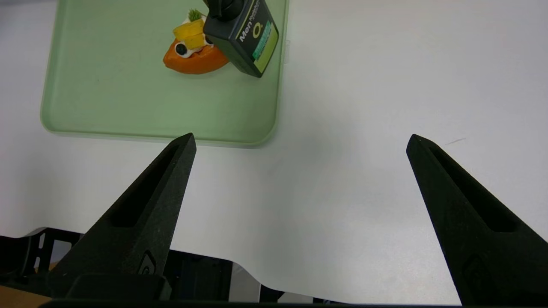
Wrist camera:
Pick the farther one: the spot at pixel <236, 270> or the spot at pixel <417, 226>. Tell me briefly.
The spot at pixel <236, 270>, I'd say.
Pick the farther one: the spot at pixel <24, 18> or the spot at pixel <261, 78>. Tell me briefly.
The spot at pixel <24, 18>, I'd say.
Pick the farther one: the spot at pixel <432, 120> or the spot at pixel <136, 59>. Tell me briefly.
The spot at pixel <136, 59>, I'd say.
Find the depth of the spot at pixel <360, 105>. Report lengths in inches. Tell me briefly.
Close to 12.8 in.
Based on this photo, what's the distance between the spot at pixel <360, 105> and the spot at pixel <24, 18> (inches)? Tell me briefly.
Best guess: 22.8 in.
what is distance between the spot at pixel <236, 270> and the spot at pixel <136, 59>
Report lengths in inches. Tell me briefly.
Somewhere around 13.4 in.
